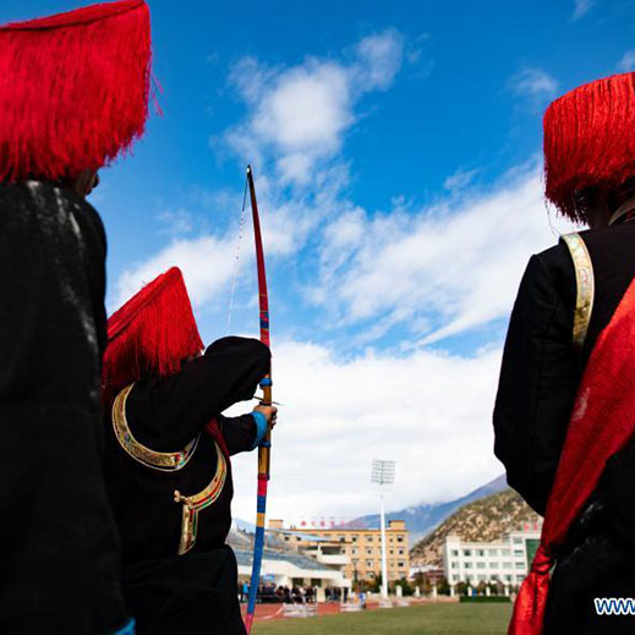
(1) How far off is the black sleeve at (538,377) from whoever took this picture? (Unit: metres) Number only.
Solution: 1.51
